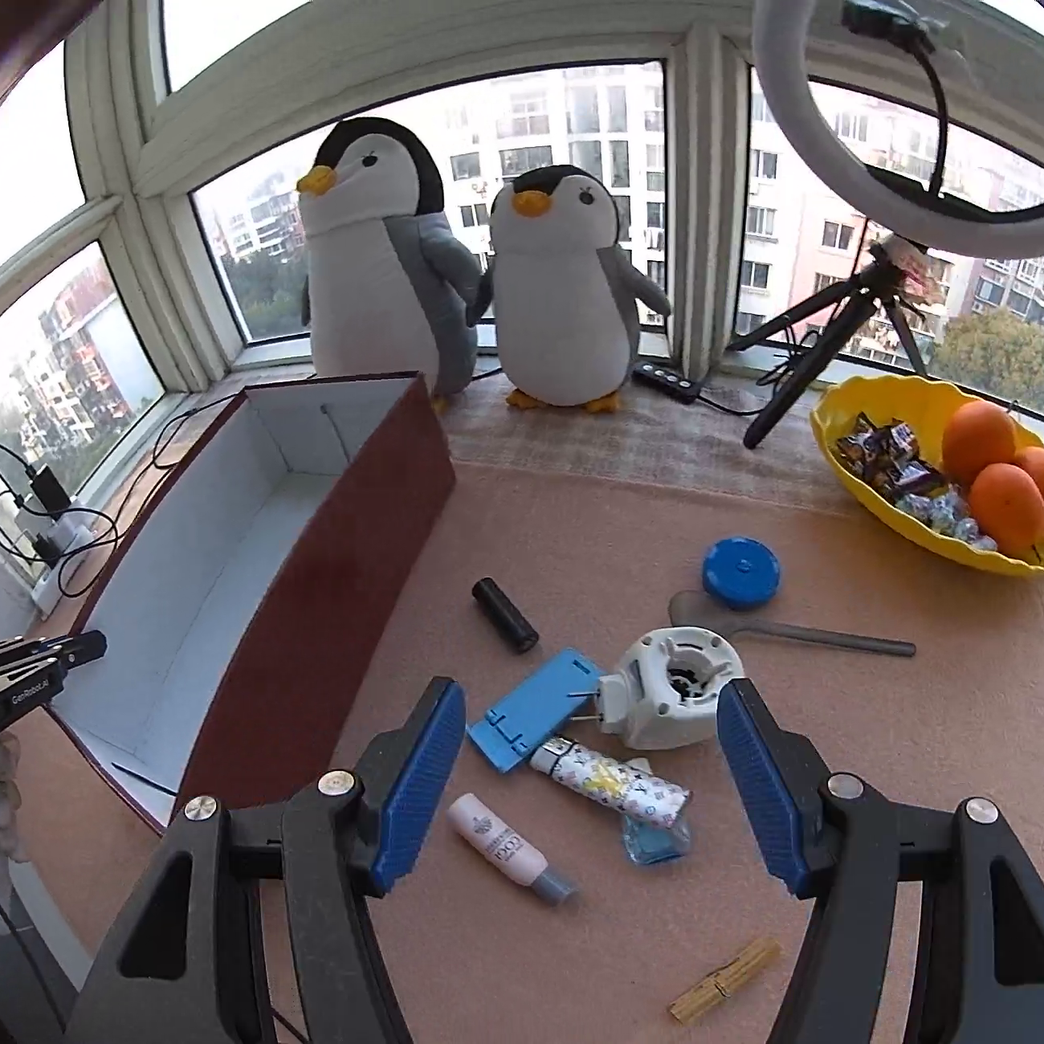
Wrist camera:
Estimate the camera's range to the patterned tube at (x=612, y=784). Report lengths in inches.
Looks like 8.6in.
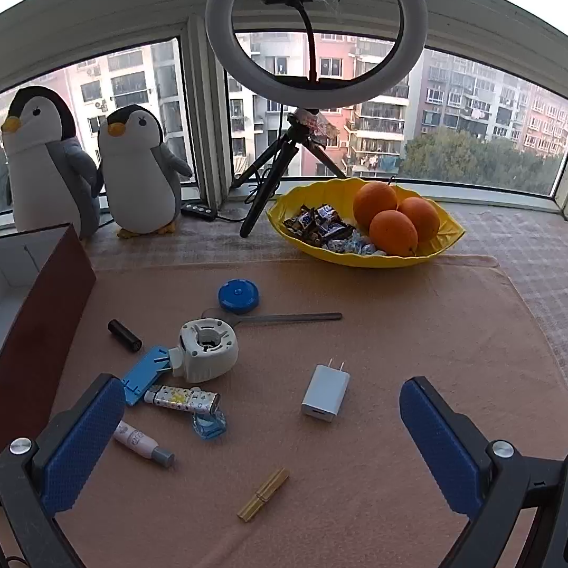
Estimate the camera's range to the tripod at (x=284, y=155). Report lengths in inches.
Looks like 18.1in.
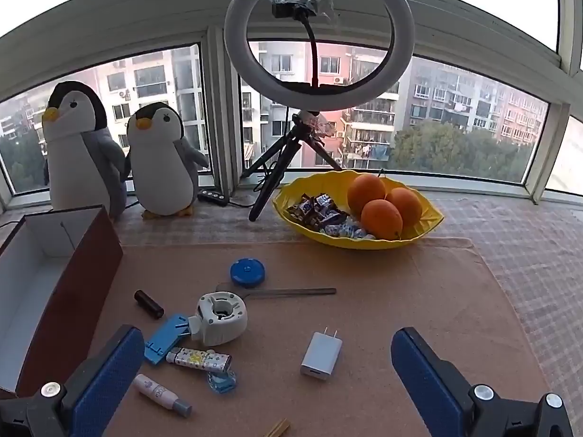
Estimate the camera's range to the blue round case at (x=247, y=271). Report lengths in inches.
Looks like 16.4in.
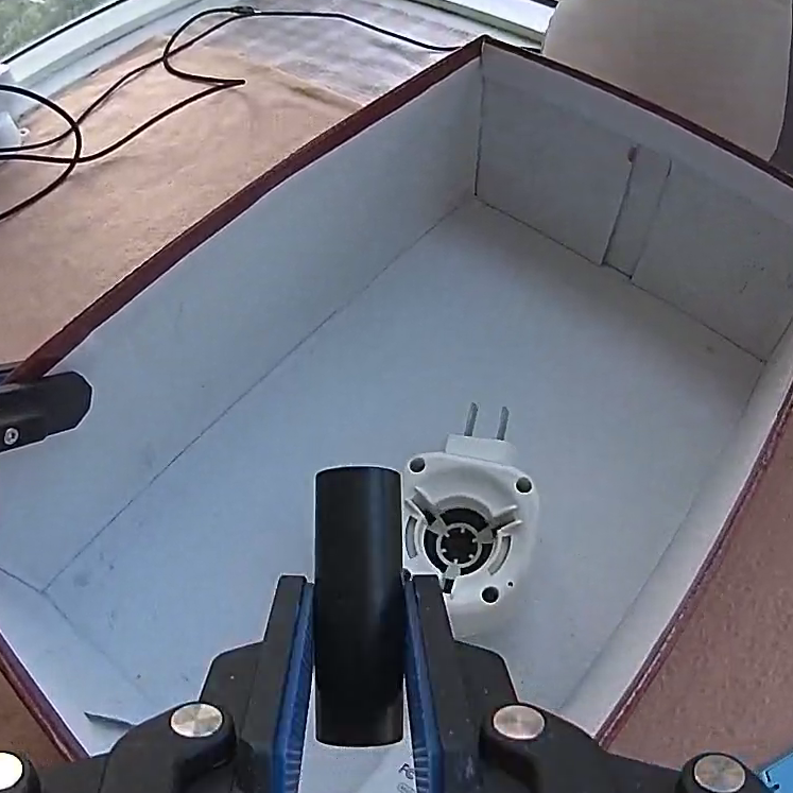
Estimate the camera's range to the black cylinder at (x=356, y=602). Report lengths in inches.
Looks like 4.4in.
